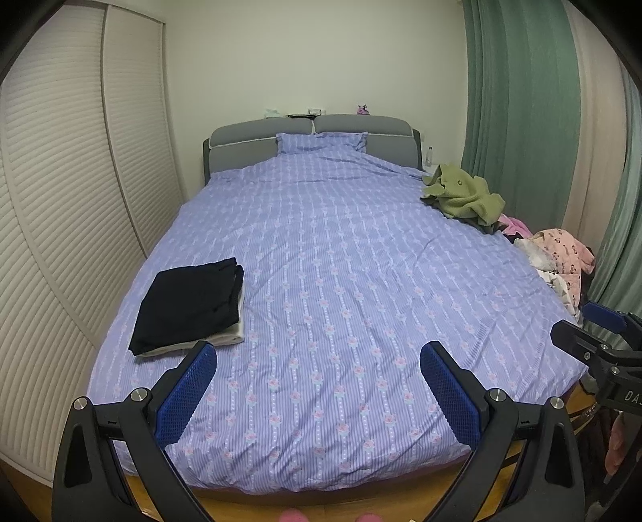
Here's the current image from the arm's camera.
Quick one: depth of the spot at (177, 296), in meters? I'd estimate 0.582 m.
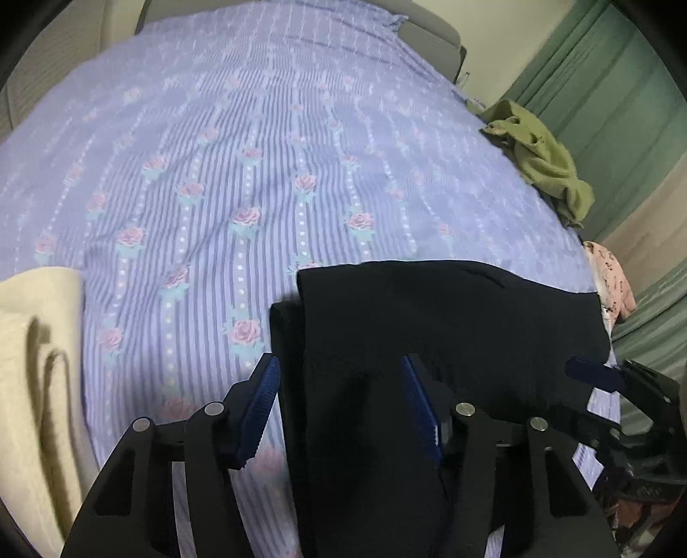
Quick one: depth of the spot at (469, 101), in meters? I'd estimate 0.942 m.
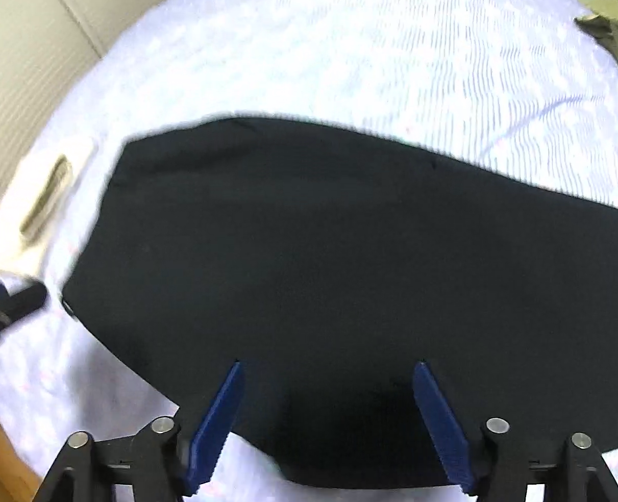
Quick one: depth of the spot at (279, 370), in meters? I'd estimate 0.209 m.
